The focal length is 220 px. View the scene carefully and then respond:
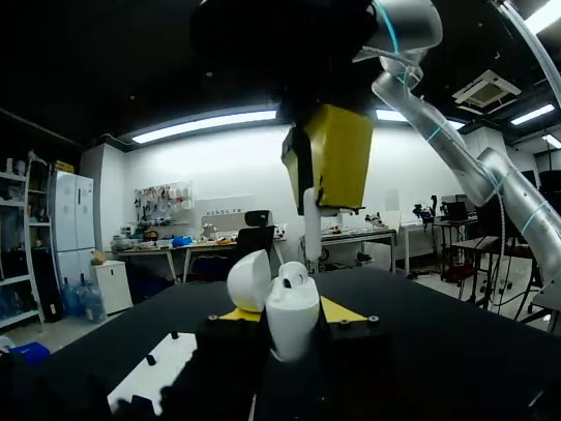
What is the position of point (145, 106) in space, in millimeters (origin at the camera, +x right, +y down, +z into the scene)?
(-2293, -1752, 2842)

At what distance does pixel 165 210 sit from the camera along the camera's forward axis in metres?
3.17

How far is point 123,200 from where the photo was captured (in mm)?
3269

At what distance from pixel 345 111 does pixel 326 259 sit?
107.58 inches

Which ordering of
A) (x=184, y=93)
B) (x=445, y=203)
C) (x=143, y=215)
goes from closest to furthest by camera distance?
(x=445, y=203) < (x=184, y=93) < (x=143, y=215)

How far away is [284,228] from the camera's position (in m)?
2.89

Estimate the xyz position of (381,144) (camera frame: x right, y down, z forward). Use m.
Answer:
(1.623, -1.096, 3.172)

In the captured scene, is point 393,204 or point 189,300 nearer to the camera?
point 189,300

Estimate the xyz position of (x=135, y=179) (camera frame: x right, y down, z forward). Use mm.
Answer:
(-2655, -577, 3309)

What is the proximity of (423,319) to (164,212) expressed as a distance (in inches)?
141.62

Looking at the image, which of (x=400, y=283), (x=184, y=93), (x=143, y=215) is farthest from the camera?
(x=143, y=215)

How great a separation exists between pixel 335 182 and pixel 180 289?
66.2 centimetres

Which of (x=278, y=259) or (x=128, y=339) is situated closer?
(x=128, y=339)

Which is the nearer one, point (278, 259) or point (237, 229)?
point (278, 259)

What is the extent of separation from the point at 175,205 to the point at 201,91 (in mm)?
1817

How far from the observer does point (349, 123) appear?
0.08 m

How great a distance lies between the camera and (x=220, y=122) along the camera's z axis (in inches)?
115.16

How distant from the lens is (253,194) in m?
3.17

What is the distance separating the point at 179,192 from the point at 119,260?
1507 millimetres

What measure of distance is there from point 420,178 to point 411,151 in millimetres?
491

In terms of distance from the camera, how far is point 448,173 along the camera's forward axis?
3.05 metres

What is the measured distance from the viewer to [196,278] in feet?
8.41

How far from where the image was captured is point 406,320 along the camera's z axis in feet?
0.90
